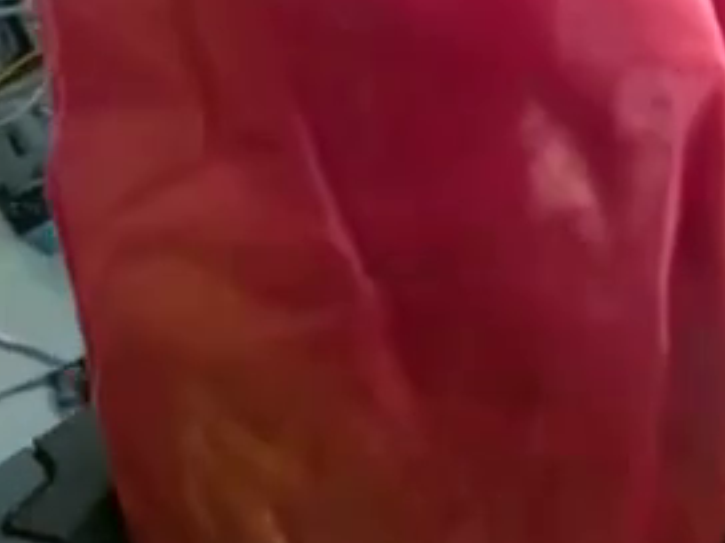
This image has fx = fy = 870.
**how far away is the red-orange fruit located at 395,211 from the camera in this shot
a: 0.063 meters b: 0.449 meters c: 0.234 meters d: 0.121 meters**
a

**Depth to the spot at pixel 723,509, please.
a: 0.030 meters b: 0.047 meters c: 0.073 meters**
c

**Checking: how far is the spot at pixel 582,469 from my camera right now?
a: 0.068 meters b: 0.048 meters c: 0.097 meters**
a

**Tell me if the spot at pixel 462,400 is nearer to the camera than 0.03 meters.
a: No b: Yes**
a

**Is the spot at pixel 422,240 out past 0.1 meters from the camera?
a: No b: Yes**
a

**What's the depth of the spot at pixel 462,89 in this frame?
a: 0.008 meters b: 0.016 meters c: 0.031 meters d: 0.061 meters**
d

